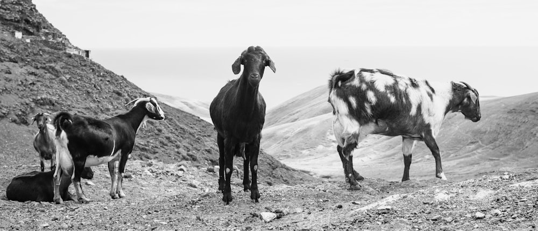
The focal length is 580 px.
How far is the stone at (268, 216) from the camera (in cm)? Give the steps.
Endpoints: (260, 215), (277, 215)
True span ≈ 29.7 cm
Span in the image = 277 − 260 = 17 px
Distance = focal length × true span / span in the image = 580 × 29.7 / 17 = 1013.3 cm
